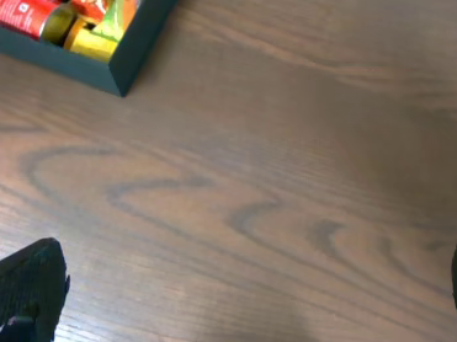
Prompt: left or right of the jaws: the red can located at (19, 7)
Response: Left.

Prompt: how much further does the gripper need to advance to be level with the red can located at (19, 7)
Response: 14 inches.

